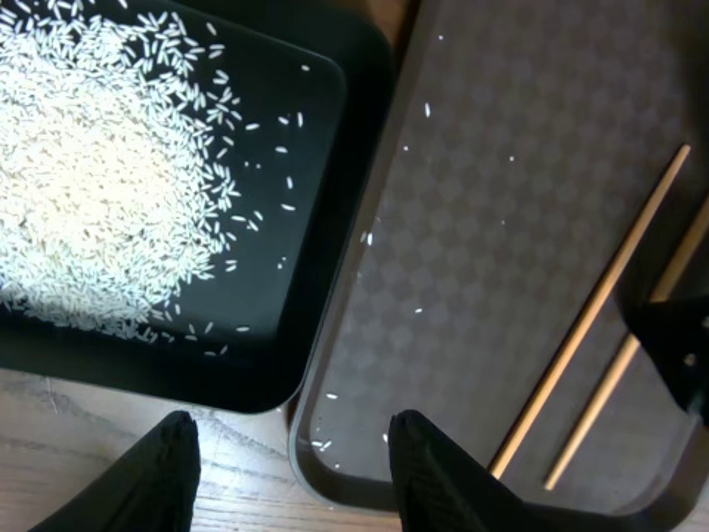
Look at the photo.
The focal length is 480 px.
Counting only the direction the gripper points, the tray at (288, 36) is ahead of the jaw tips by 18 centimetres.
